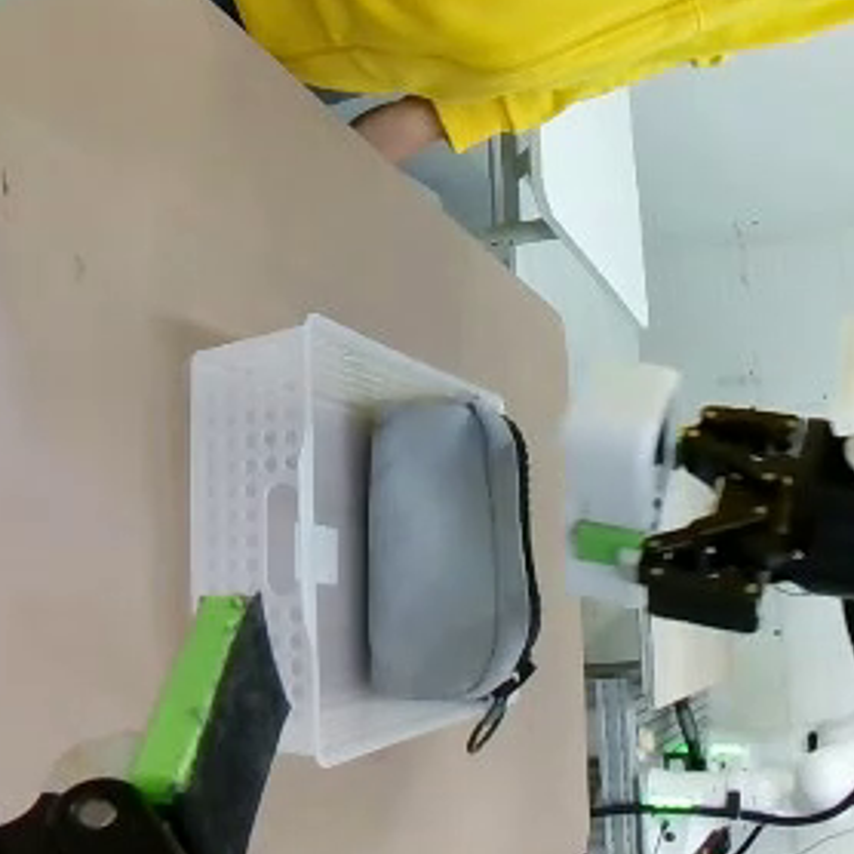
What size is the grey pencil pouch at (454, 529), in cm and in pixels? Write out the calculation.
Real size ≈ 18.5 cm
Edge pixels: (454, 400), (454, 698)
Size in the image = 698 − 400 = 298 px
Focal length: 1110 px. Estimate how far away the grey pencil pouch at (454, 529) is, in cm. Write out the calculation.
Depth = focal length × real size ÷ size in the image = 1110 × 18.5 ÷ 298 = 68.9 cm
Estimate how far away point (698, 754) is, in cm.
213.7
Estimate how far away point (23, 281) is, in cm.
43.5
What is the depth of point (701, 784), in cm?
200.3
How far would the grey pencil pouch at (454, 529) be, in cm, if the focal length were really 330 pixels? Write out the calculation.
Depth = focal length × real size ÷ size in the image = 330 × 18.5 ÷ 298 = 20.5 cm
